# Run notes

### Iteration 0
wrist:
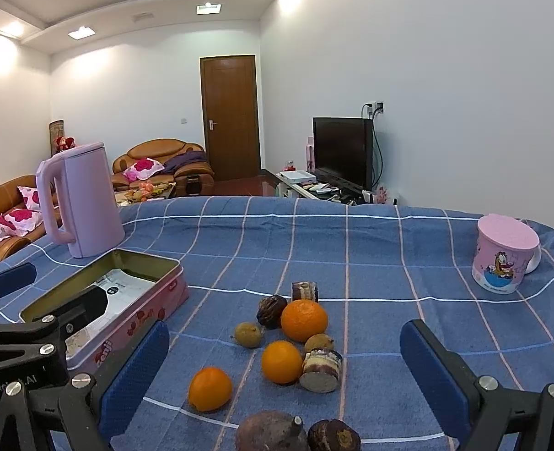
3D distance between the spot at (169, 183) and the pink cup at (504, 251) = 278.1 centimetres
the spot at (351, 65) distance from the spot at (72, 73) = 423.6 centimetres

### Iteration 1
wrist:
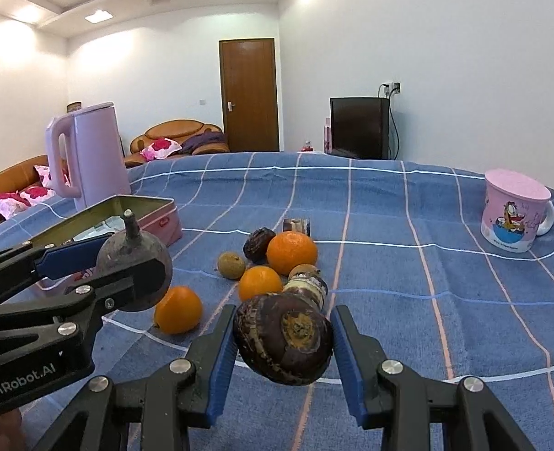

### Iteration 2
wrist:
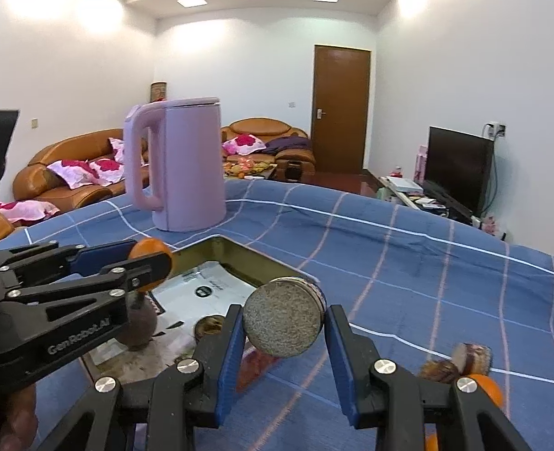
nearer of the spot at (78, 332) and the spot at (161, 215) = the spot at (78, 332)

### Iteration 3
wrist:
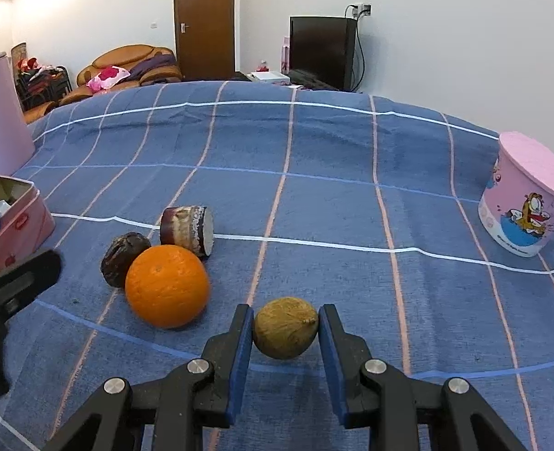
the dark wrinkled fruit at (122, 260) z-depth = 14.5 centimetres
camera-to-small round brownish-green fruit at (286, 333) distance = 10.5 centimetres
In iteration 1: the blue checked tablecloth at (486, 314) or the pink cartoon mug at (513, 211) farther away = the pink cartoon mug
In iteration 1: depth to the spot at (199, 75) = 380.6 centimetres
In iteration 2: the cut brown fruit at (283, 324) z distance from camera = 10.7 centimetres
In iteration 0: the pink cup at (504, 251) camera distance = 27.5 centimetres
